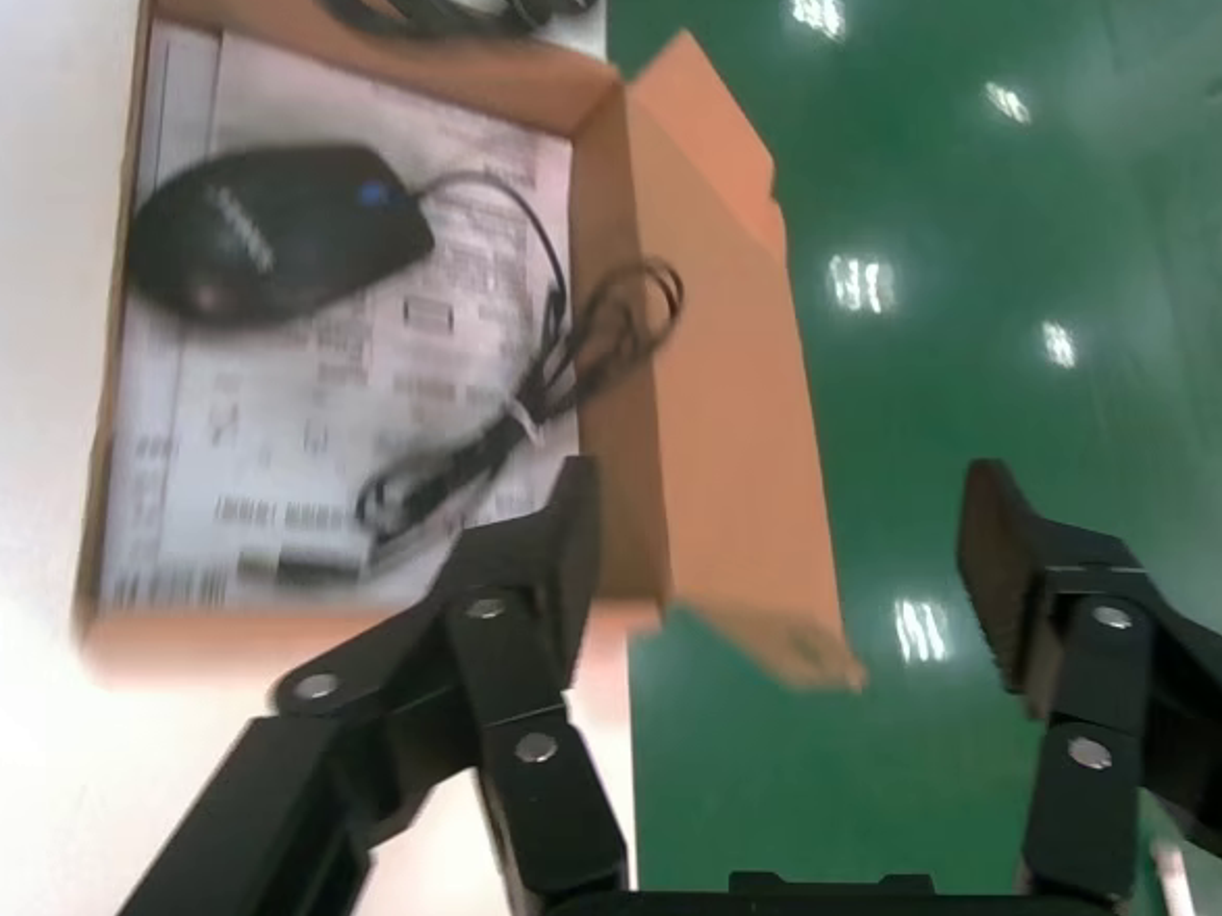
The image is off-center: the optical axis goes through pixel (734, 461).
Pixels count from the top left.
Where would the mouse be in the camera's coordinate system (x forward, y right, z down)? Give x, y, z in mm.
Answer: (296, -147, -78)
